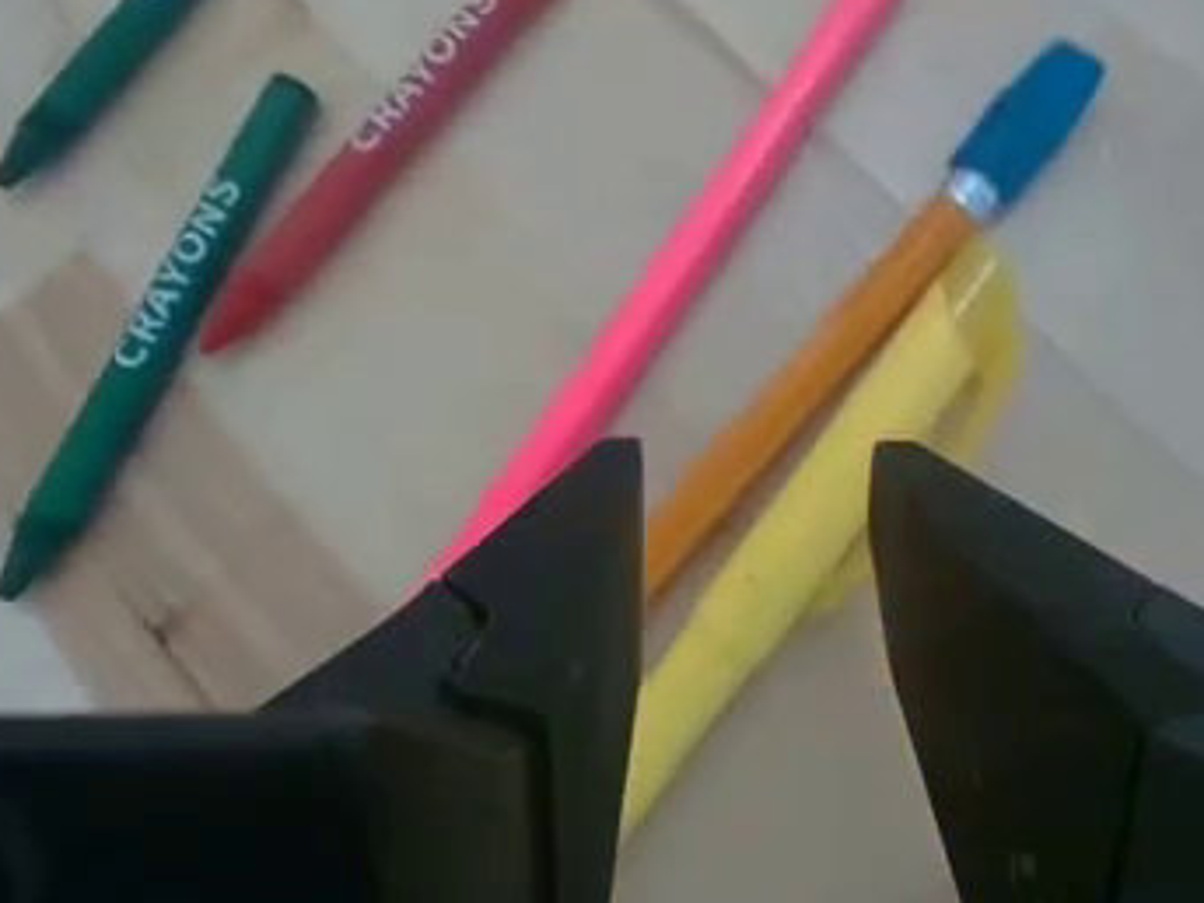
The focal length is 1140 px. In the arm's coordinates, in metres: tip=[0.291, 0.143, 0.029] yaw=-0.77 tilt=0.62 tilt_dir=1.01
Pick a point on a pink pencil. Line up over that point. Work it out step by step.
Pink pencil: pixel (705, 246)
Going straight down, the gripper lands at: (777, 505)
Gap right in the picture ≈ -0.010 m
Gap up in the picture ≈ 0.038 m
Picture right, in the arm's axes = (cos(yaw), sin(yaw)) = (cos(-0.77), sin(-0.77)) = (0.718, -0.696)
Picture up, in the arm's axes = (-sin(yaw), cos(yaw)) = (0.696, 0.718)
Move = gap right × picture right + gap up × picture up = -0.010 × (0.718, -0.696) + 0.038 × (0.696, 0.718) = (0.019, 0.034) m
New position = tip + move = (0.291, 0.143) + (0.019, 0.034) = (0.310, 0.177) m
Length of the move = √(0.019² + 0.034²) = 0.039 m
Lined up before moving (within 0.02 m)? 0.039 ≥ 0.02, so no
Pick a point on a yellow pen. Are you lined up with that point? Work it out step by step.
Yellow pen: pixel (932, 390)
Going straight down, the gripper lands at: (777, 505)
Gap right in the picture ≈ 0.020 m
Gap up in the picture ≈ 0.015 m
Picture right, in the arm's axes = (cos(yaw), sin(yaw)) = (cos(-0.77), sin(-0.77)) = (0.718, -0.696)
Picture up, in the arm's axes = (-sin(yaw), cos(yaw)) = (0.696, 0.718)
Move = gap right × picture right + gap up × picture up = 0.020 × (0.718, -0.696) + 0.015 × (0.696, 0.718) = (0.025, -0.003) m
New position = tip + move = (0.291, 0.143) + (0.025, -0.003) = (0.316, 0.140) m
Length of the move = √(0.025² + (-0.003)²) = 0.025 m
Lined up (within 0.02 m)? 0.025 ≥ 0.02, so no
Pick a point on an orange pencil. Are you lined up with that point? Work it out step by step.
Orange pencil: pixel (1034, 117)
Going straight down, the gripper lands at: (777, 505)
Gap right in the picture ≈ 0.037 m
Gap up in the picture ≈ 0.054 m
Picture right, in the arm's axes = (cos(yaw), sin(yaw)) = (cos(-0.77), sin(-0.77)) = (0.718, -0.696)
Picture up, in the arm's axes = (-sin(yaw), cos(yaw)) = (0.696, 0.718)
Move = gap right × picture right + gap up × picture up = 0.037 × (0.718, -0.696) + 0.054 × (0.696, 0.718) = (0.064, 0.013) m
New position = tip + move = (0.291, 0.143) + (0.064, 0.013) = (0.355, 0.156) m
Length of the move = √(0.064² + 0.013²) = 0.065 m
Lined up (within 0.02 m)? 0.065 ≥ 0.02, so no
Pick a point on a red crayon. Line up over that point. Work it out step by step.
Red crayon: pixel (481, 33)
Going straight down, the gripper lands at: (777, 505)
Gap right in the picture ≈ -0.045 m
Gap up in the picture ≈ 0.074 m
Picture right, in the arm's axes = (cos(yaw), sin(yaw)) = (cos(-0.77), sin(-0.77)) = (0.718, -0.696)
Picture up, in the arm's axes = (-sin(yaw), cos(yaw)) = (0.696, 0.718)
Move = gap right × picture right + gap up × picture up = -0.045 × (0.718, -0.696) + 0.074 × (0.696, 0.718) = (0.019, 0.084) m
New position = tip + move = (0.291, 0.143) + (0.019, 0.084) = (0.310, 0.227) m
Length of the move = √(0.019² + 0.084²) = 0.086 m
Lined up before moving (within 0.02 m)? 0.086 ≥ 0.02, so no
